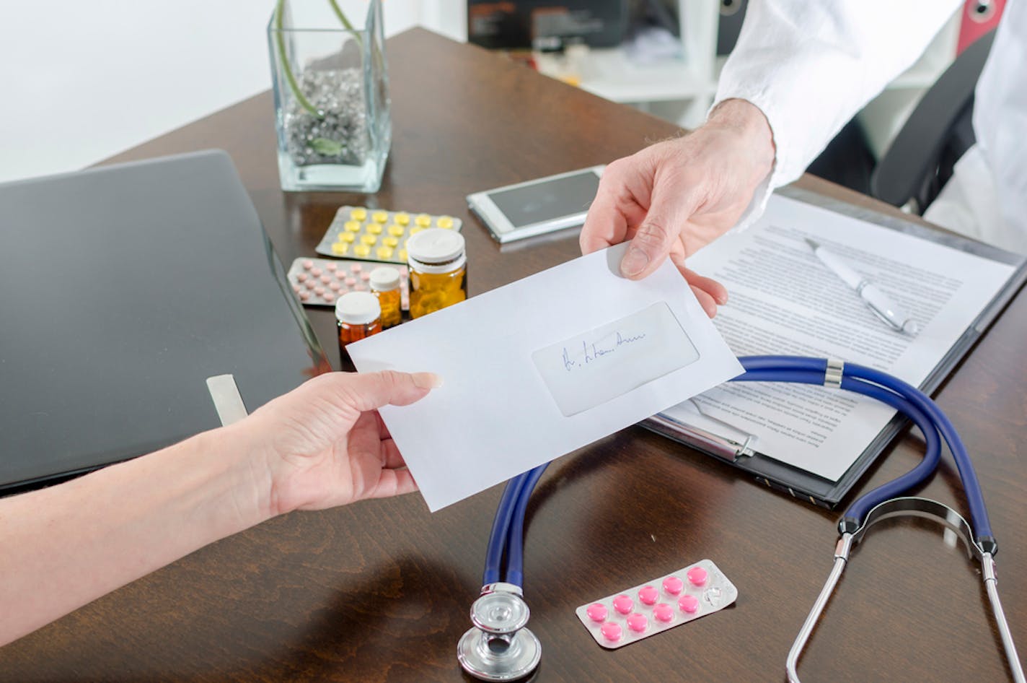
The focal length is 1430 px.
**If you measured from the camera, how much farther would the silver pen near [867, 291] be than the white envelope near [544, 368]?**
7.2 in

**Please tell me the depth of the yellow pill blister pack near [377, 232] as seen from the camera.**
46.0 in

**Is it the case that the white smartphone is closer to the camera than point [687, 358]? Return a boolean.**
false

